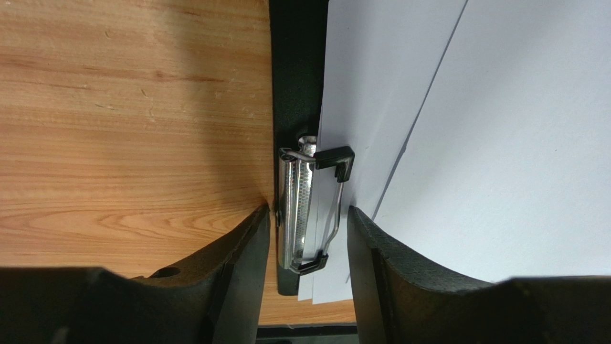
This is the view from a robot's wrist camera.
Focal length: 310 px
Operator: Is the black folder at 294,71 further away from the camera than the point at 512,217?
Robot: no
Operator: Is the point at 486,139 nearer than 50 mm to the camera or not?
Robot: no
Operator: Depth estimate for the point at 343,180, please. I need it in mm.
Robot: Roughly 131 mm.
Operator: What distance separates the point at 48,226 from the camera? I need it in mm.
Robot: About 145 mm.
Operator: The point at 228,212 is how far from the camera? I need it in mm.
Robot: Maybe 150 mm.
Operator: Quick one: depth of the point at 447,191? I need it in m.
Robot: It's 0.152 m away.
